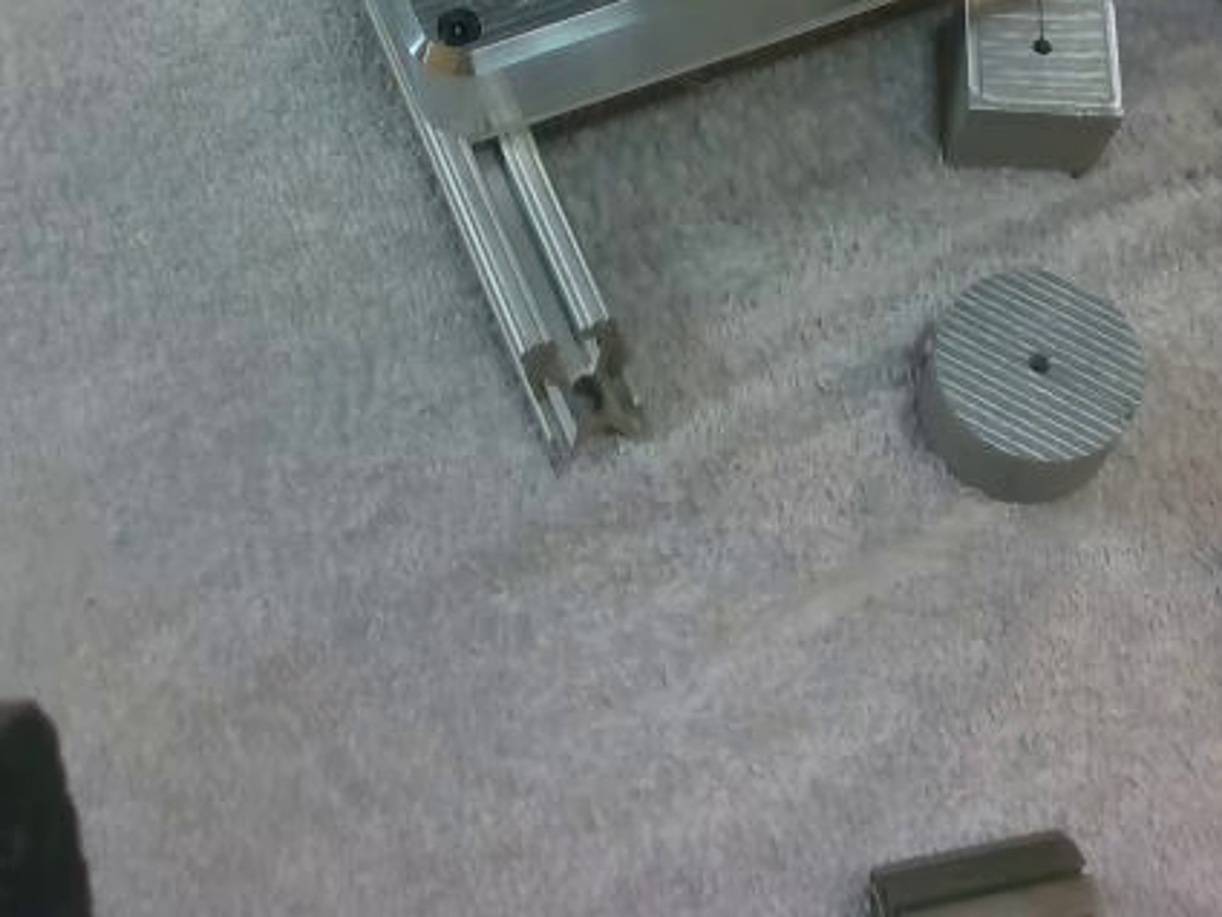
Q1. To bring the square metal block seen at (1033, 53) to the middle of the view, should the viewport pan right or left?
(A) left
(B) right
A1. B

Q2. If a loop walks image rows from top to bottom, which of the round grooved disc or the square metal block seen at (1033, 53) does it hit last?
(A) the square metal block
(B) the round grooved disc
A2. B

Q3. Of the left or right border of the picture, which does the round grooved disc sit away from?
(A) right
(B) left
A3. B

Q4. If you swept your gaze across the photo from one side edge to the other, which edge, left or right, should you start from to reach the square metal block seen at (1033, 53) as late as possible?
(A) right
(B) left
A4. B

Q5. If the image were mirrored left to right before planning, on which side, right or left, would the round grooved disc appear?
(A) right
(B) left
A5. B

